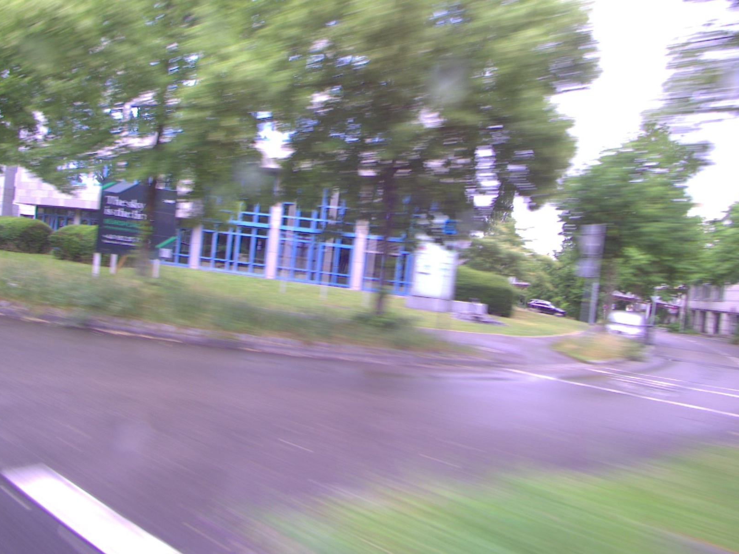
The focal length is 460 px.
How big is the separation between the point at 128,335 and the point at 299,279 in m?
20.3

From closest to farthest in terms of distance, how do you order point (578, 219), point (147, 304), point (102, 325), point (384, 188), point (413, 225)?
1. point (102, 325)
2. point (147, 304)
3. point (384, 188)
4. point (413, 225)
5. point (578, 219)

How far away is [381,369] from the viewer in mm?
8734

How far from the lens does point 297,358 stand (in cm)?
905

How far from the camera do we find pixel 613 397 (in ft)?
28.2

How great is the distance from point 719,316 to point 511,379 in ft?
204

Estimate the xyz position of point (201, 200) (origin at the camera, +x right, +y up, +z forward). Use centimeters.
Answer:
(-402, 177, 1120)

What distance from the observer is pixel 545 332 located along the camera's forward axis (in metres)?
20.3

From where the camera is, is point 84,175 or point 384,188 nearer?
point 84,175

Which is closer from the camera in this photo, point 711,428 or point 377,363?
point 711,428

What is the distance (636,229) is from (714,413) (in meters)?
9.24

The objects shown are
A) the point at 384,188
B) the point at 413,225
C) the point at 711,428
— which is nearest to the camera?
the point at 711,428

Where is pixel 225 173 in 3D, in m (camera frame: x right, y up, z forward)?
(-3.32, 2.28, 10.72)

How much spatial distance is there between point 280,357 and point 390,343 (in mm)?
2557

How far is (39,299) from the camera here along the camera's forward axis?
33.1 ft

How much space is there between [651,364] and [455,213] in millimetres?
8941

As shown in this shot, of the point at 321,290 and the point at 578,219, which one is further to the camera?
the point at 321,290

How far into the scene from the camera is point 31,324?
9481mm

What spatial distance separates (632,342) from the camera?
15.8 meters

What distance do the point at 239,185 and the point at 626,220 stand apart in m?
13.3

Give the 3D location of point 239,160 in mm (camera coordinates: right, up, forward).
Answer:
(-3302, 2858, 11858)

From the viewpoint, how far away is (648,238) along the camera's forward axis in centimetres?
1460

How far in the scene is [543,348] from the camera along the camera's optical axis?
48.0 ft
